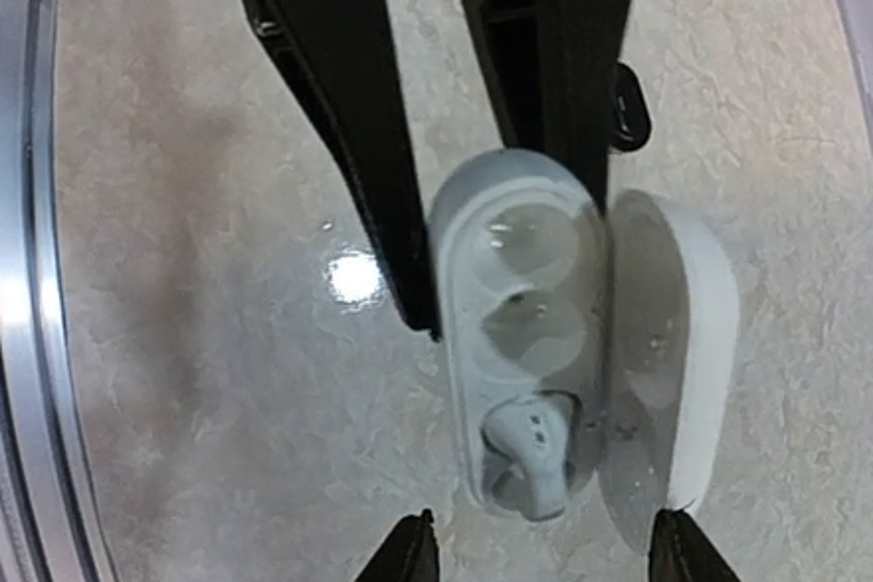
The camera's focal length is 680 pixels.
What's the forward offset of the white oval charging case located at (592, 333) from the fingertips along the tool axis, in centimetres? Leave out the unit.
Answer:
2
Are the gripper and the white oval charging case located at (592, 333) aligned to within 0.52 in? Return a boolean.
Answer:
false
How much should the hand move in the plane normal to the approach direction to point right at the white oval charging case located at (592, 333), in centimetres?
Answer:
right by 1, up by 3
